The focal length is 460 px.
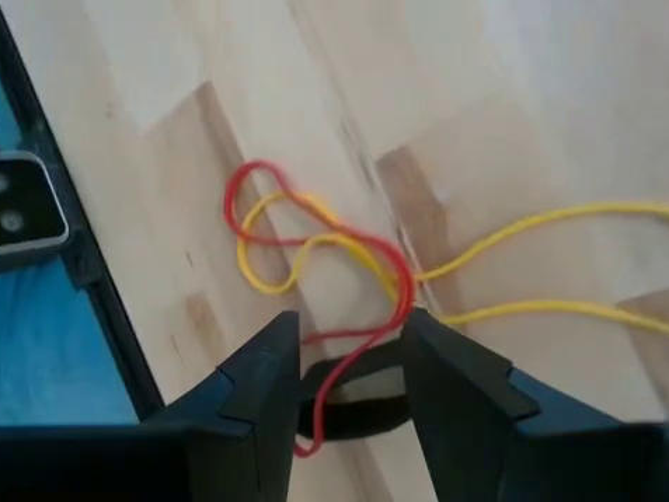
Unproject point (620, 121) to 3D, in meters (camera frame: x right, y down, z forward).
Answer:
(0.070, -0.032, 0.114)

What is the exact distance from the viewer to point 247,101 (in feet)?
0.521

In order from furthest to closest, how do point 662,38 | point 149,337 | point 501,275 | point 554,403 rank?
1. point 149,337
2. point 501,275
3. point 662,38
4. point 554,403

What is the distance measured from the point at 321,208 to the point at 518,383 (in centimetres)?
9.5

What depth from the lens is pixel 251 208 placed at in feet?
0.543

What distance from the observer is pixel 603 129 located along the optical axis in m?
0.115

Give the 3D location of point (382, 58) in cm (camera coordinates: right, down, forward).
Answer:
(1.4, -5.8, 13.6)

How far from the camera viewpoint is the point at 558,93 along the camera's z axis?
11.8 cm

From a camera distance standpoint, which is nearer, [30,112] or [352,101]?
[352,101]

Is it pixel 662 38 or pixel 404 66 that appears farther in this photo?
pixel 404 66

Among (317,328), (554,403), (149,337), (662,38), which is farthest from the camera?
(149,337)

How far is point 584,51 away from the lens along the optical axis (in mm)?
114

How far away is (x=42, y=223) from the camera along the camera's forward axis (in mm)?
187

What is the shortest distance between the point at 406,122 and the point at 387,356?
72 millimetres

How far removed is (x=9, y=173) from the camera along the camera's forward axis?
184 millimetres

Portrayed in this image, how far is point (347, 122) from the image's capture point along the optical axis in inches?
5.67

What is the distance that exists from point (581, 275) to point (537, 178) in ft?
0.092

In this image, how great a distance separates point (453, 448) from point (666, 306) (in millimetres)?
77

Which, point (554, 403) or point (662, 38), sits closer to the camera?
point (554, 403)

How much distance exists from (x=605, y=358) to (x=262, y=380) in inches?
3.97

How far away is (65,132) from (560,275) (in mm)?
211

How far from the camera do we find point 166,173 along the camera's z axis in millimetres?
181

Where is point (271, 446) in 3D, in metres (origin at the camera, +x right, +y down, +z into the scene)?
(-0.009, 0.029, 0.066)
